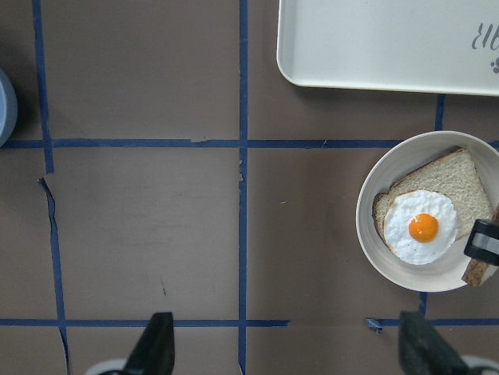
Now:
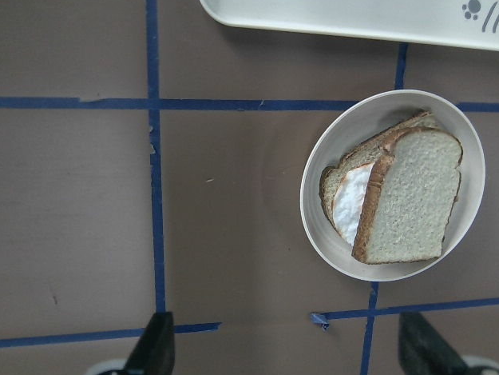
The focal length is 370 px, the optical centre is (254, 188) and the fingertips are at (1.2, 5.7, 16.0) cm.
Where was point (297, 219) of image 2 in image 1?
[354, 236]
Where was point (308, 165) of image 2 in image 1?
[362, 192]
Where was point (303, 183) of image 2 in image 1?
[358, 206]
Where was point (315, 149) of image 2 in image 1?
[368, 179]
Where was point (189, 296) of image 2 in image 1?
[265, 295]
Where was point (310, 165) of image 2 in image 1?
[364, 191]
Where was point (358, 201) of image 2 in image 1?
[405, 222]
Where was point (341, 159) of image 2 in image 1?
[390, 187]
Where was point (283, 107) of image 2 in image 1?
[341, 145]
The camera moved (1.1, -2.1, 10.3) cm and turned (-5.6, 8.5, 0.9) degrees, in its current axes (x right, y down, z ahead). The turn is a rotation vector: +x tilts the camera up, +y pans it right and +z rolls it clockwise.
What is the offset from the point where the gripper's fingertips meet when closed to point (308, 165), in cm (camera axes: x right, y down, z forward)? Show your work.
Match in image 1: (362, 192)
Lens distortion: small, but the parallax is too slight for a reliable depth
Depth ≈ 35.0 cm
Right of the camera = (x - centre x) * depth / focal length = (308 - 254) * 35.0 / 370 = 5.1 cm
Down from the camera = (y - centre y) * depth / focal length = (165 - 188) * 35.0 / 370 = -2.2 cm
From the fingertips = (right, down, depth) - fingertips = (5.1, -2.2, 35.0) - (1.2, 5.7, 16.0) = (3.9, -7.9, 19.0) cm
Between the fingers? no
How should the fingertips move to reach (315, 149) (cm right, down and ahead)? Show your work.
Match in image 1: (368, 179)
Lens distortion: small
Corrected for the turn = (368, 179) rotated by (5.6, -8.5, -0.9) degrees = (310, 142)
Disparity in y = 142 - 149 = -7 px, too small to triangulate
Depth ≈ 34.7 cm
Right of the camera = (x - centre x) * depth / focal length = (315 - 254) * 34.7 / 370 = 5.7 cm
Down from the camera = (y - centre y) * depth / focal length = (149 - 188) * 34.7 / 370 = -3.7 cm
From the fingertips = (right, down, depth) - fingertips = (5.7, -3.7, 34.7) - (1.2, 5.7, 16.0) = (4.5, -9.4, 18.7) cm
Between the fingers? no
